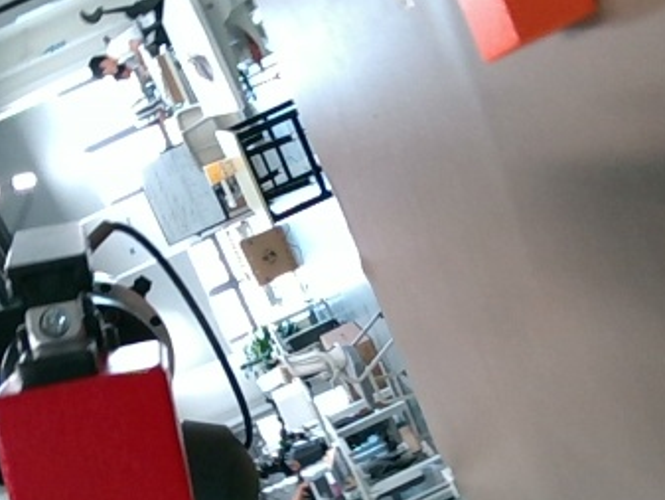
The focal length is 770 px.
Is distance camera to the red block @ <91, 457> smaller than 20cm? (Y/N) N
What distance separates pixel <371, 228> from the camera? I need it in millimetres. Roughly 1183mm.
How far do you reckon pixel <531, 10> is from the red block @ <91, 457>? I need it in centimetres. Close to 31.6cm.
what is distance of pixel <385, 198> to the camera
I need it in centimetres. Roughly 102.4cm from the viewpoint.
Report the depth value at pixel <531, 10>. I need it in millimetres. Its depth is about 416mm.
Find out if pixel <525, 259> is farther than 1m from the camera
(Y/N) N
